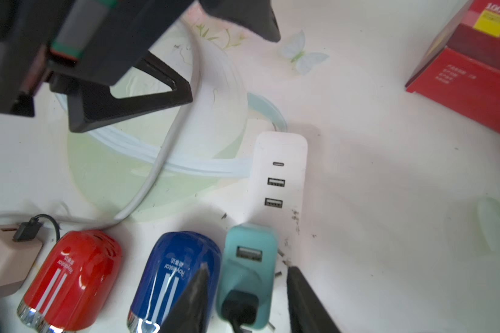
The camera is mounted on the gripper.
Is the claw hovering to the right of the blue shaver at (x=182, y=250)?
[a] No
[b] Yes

[b] Yes

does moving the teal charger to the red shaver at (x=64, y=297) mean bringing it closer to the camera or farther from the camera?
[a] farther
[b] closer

[a] farther

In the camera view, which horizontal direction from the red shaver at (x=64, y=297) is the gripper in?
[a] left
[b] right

[b] right

